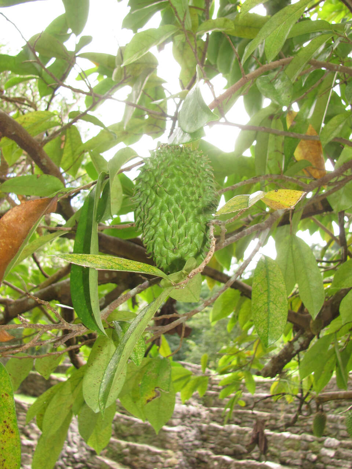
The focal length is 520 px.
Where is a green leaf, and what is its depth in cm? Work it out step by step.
Location: (81, 273)
Opposite edges: (88, 328), (93, 188)
Apparent size = sqrt((93 - 88)**2 + (328 - 188)**2) = 140 px
Physical size ~ 15.9 cm
Depth = focal length * physical size / apparent size = 520 * 15.9 / 140 = 59.1 cm
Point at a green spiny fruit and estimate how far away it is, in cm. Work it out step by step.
Location: (175, 206)
Opposite edges: (173, 271), (175, 146)
Apparent size = sqrt((175 - 173)**2 + (271 - 146)**2) = 125 px
Physical size ~ 15.8 cm
Depth = focal length * physical size / apparent size = 520 * 15.8 / 125 = 65.7 cm
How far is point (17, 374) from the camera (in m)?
0.923
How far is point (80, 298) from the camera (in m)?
0.587
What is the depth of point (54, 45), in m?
0.967
